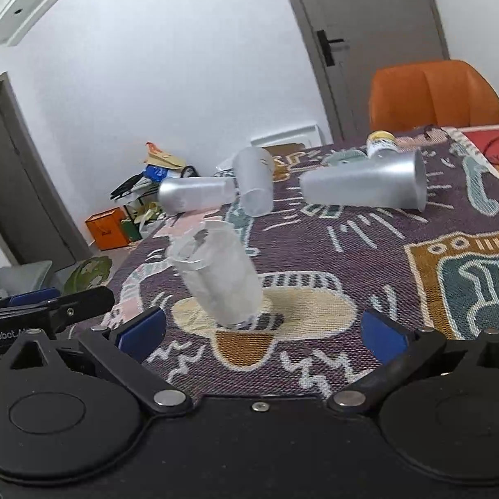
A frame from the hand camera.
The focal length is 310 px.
1. For a 25 millimetres opening, is the cup @ 252,164 narrow enough? Reply YES or NO.
NO
2. What's the range from the camera to the cloth @ 464,266? (Unit: millimetres)
266
